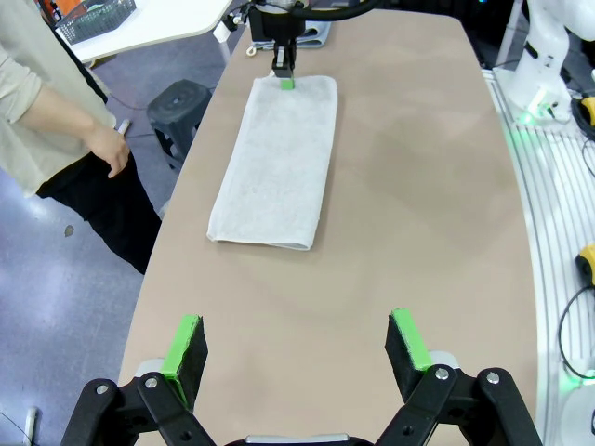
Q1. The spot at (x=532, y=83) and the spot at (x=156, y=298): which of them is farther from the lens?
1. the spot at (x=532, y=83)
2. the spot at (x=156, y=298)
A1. 1. the spot at (x=532, y=83)

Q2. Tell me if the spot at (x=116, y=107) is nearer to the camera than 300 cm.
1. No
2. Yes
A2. 2. Yes

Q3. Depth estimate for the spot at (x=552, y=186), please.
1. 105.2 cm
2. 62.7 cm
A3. 2. 62.7 cm

